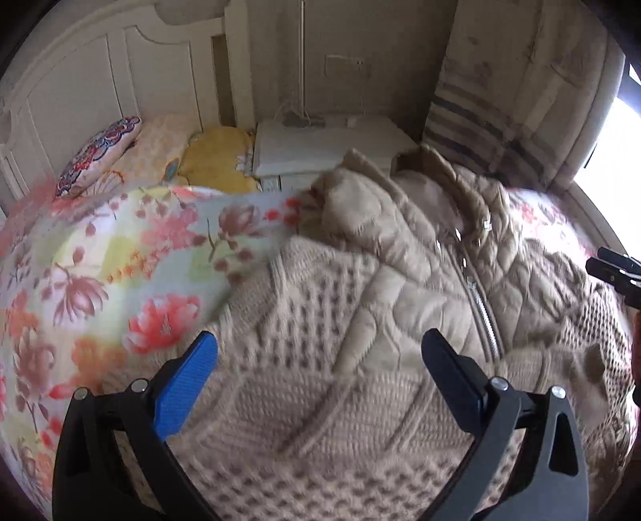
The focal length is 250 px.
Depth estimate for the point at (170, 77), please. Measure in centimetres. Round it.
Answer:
Around 55 centimetres.
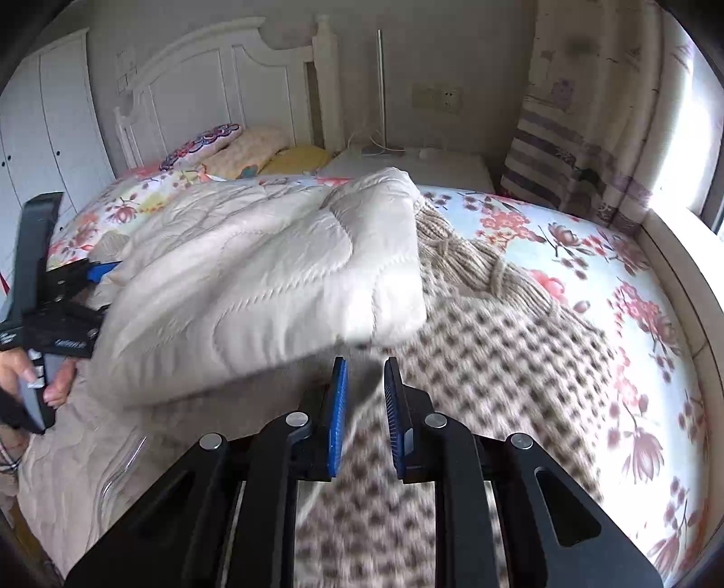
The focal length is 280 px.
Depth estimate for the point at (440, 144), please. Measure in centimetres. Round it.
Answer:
Around 89 centimetres.
